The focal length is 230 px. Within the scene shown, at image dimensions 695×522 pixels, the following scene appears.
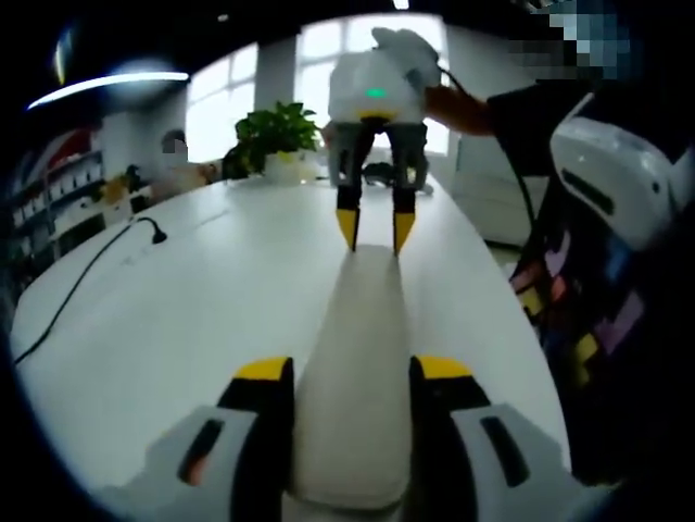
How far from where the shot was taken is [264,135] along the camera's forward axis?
0.788 meters

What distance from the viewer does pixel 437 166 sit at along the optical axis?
2062mm

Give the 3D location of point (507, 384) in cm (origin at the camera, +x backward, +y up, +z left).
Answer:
(-11.5, -8.9, -10.8)

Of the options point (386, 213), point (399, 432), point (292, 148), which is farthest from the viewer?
point (292, 148)

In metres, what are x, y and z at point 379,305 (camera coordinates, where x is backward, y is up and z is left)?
(-0.158, -0.033, -0.018)

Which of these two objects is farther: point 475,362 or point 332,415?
point 475,362

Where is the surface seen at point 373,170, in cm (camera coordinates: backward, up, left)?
(-77.8, 31.9, -6.8)

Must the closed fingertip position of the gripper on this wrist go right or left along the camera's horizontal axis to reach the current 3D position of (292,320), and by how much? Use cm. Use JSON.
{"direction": "left", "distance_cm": 4.9}

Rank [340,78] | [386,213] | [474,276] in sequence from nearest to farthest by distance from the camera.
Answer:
[340,78] < [474,276] < [386,213]

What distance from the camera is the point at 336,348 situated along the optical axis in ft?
0.382

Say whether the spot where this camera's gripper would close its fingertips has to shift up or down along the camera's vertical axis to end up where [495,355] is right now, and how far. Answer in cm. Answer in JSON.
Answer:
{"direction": "down", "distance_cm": 2.5}

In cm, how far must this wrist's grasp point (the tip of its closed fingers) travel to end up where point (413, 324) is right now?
7.5

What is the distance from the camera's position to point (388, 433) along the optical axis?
7.1cm

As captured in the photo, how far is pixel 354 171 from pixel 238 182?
1.048 m

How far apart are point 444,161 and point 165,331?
239.7cm

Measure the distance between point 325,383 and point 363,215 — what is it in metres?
0.384

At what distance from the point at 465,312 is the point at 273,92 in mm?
3034

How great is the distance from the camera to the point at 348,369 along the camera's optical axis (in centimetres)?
10.3

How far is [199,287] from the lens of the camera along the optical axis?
212 mm

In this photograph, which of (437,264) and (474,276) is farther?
(437,264)

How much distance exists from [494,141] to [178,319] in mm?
2484

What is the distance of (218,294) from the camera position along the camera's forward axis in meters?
0.206

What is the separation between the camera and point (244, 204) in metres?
0.552

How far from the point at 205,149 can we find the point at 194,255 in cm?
353.5

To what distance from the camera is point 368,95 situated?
0.116 metres

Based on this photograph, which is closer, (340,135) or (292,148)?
(340,135)

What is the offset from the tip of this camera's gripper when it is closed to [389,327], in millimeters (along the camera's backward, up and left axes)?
(-10, 8, -24)
